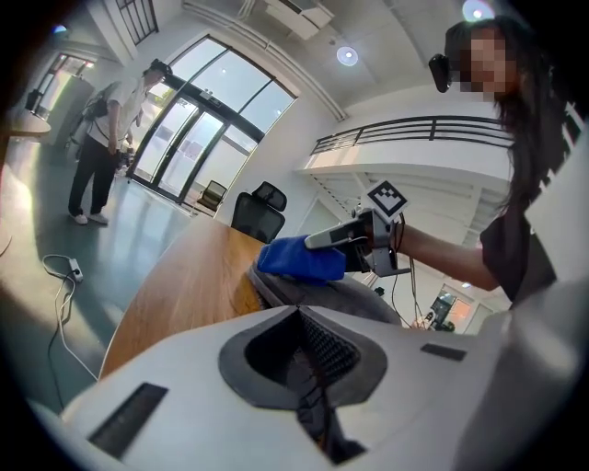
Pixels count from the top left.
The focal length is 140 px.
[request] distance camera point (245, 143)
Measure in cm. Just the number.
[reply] 324.8
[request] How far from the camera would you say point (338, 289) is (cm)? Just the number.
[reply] 23.8
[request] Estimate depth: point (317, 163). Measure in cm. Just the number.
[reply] 293.7
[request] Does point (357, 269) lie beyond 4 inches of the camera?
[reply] Yes
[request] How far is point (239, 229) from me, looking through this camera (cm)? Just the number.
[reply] 113.7
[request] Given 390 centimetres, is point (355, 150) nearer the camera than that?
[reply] Yes
